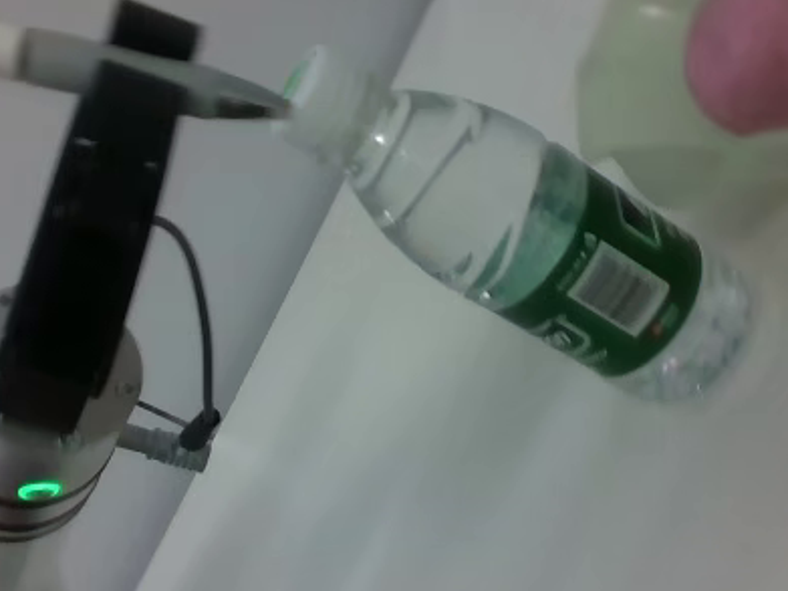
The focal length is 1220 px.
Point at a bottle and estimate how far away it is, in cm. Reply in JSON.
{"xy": [490, 204], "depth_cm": 38.5}
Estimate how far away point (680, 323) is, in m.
0.41
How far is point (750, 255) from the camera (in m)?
0.44
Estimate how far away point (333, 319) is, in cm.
77.1
